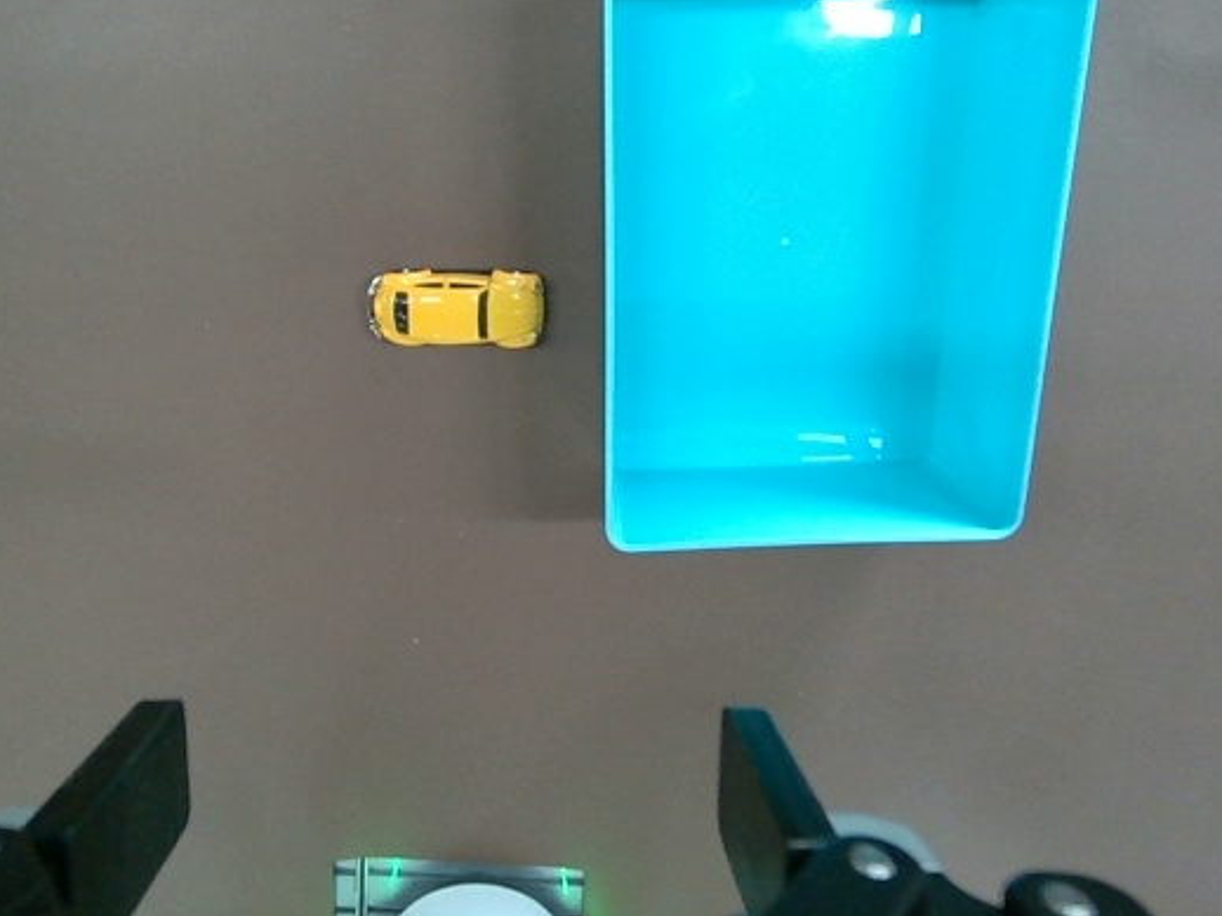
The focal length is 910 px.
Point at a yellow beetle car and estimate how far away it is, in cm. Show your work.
Location: (417, 307)
Endpoints: (368, 308), (542, 308)
Size in the image = 542 − 368 = 174 px
True size ≈ 10.9 cm
Distance from the camera = focal length × true size ÷ size in the image = 910 × 10.9 ÷ 174 = 57.0 cm
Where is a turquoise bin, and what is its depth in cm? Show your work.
Location: (841, 118)
Endpoints: (606, 241), (1060, 241)
Size in the image = 1060 − 606 = 454 px
True size ≈ 25.0 cm
Distance from the camera = focal length × true size ÷ size in the image = 910 × 25.0 ÷ 454 = 50.1 cm
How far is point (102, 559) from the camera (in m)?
0.636
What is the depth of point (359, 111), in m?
0.553
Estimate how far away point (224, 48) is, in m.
0.541
